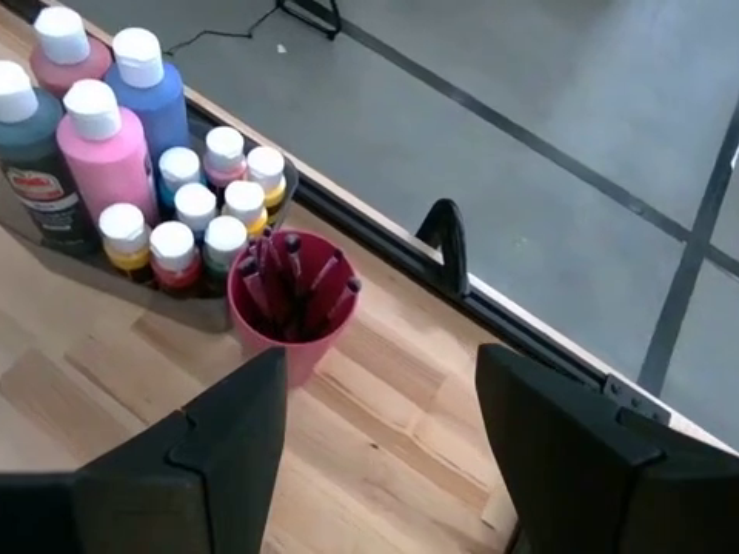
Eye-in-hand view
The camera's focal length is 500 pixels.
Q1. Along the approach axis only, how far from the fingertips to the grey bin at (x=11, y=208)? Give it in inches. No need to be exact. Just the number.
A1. 10

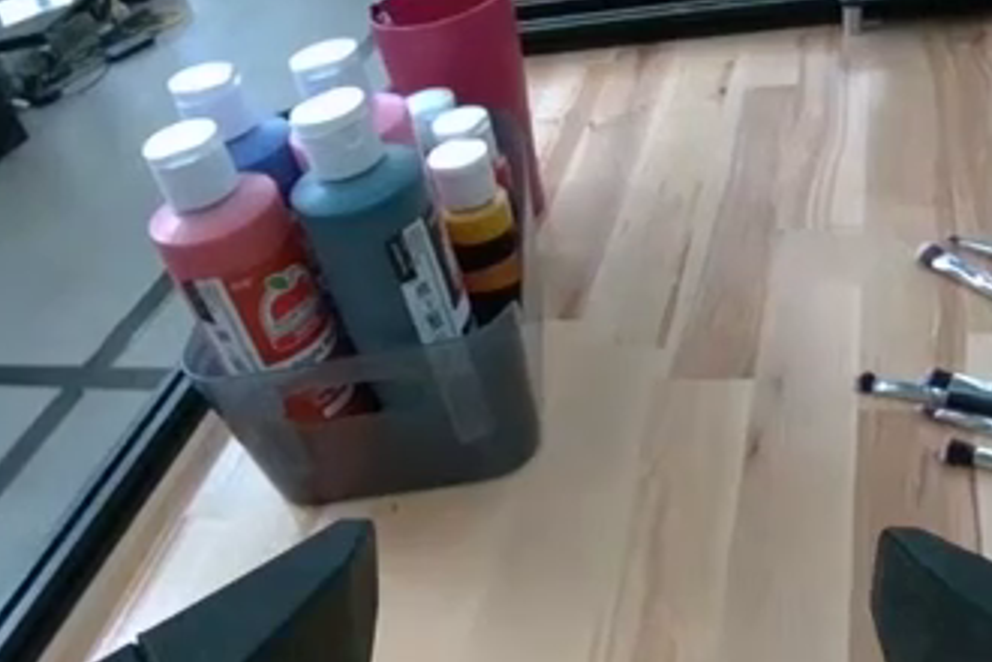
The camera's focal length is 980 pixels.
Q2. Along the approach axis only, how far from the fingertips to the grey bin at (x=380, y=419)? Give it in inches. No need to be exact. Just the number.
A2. 11

